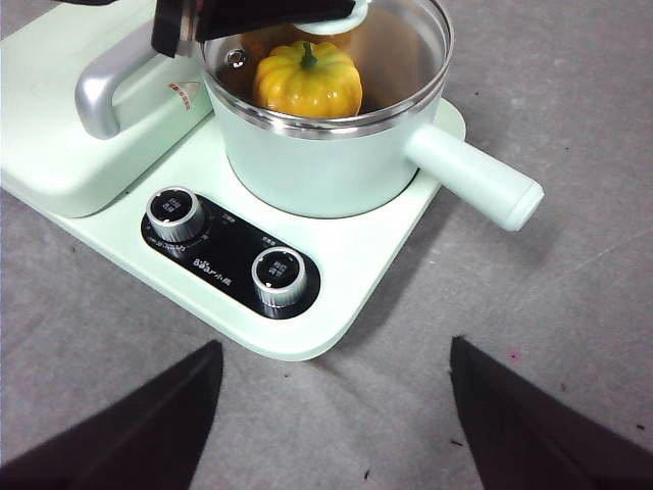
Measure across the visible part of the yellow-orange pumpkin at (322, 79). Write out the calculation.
Physical span ≈ 7.7 cm
Edge pixels: (255, 77), (361, 81)
Span in pixels = √((361 − 255)² + (81 − 77)²) = 106 px
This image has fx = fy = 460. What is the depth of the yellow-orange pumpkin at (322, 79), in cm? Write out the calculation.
Depth = focal length × physical span ÷ span in pixels = 460 × 7.7 ÷ 106 = 33.4 cm
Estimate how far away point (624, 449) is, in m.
0.071
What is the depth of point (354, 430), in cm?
30.4
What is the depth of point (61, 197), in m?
0.299
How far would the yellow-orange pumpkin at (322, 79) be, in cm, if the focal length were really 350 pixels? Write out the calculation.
Depth = focal length × physical span ÷ span in pixels = 350 × 7.7 ÷ 106 = 25.4 cm
